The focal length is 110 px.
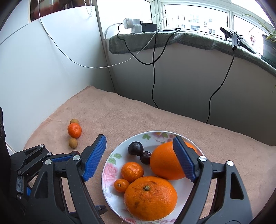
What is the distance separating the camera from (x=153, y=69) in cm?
37.4

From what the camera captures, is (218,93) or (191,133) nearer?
(191,133)

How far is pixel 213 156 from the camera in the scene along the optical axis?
16.8 centimetres

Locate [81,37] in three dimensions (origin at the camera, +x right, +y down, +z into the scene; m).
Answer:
(-0.242, -0.299, 0.323)

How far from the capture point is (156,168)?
5.34 inches

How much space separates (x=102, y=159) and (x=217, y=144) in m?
0.257

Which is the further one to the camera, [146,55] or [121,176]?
[146,55]

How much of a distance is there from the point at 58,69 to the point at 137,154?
402mm

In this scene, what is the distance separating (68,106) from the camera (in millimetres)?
360

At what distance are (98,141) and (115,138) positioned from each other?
0.146m

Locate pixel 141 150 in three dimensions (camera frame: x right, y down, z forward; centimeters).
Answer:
(0.6, 7.4, 17.5)

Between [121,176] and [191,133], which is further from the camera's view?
[191,133]

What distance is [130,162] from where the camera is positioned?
164mm

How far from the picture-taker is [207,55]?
0.776 ft

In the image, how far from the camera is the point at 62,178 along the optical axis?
0.514 ft

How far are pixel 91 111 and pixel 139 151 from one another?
0.728ft

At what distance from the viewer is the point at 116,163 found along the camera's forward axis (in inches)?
6.73
